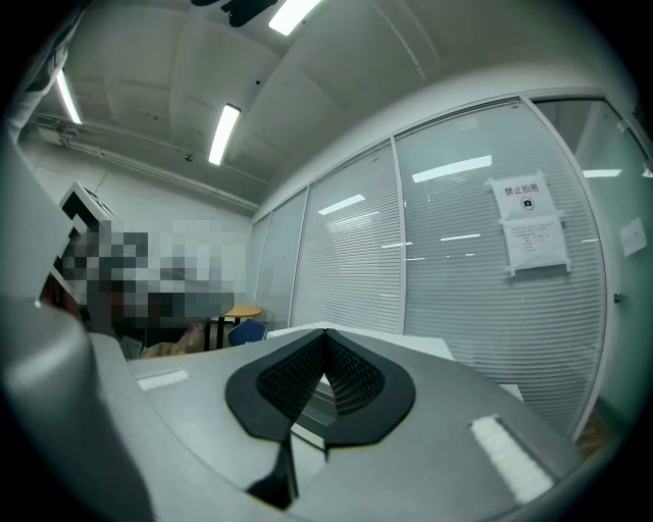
Question: Which is further off, the spot at (310, 167) or the spot at (212, 177)? Return JSON.
Answer: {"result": "spot at (212, 177)"}

Question: The spot at (344, 261) nearer to the lens than the spot at (268, 317)? Return JSON.
Answer: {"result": true}

Question: How far apart, point to point, are the spot at (344, 261) and the spot at (258, 318) (metres)? Return JSON.
Answer: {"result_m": 1.63}

Question: How much is the distance from the spot at (212, 177) to the spot at (268, 317) (metres)? Return JSON.
Answer: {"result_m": 3.25}

Question: Which is further into the scene, the spot at (258, 318) or the spot at (363, 289)? Return JSON.
Answer: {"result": "spot at (258, 318)"}

